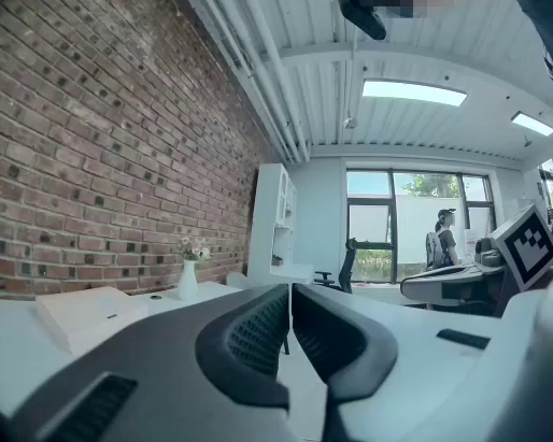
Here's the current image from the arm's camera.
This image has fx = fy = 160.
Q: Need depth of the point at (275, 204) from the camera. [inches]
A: 68 in
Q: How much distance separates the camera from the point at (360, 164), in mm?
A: 2840 mm
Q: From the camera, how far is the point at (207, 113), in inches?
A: 41 in
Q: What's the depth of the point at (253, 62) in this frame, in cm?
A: 108 cm
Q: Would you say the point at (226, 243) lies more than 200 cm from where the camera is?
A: no
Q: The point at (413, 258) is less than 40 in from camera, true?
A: no
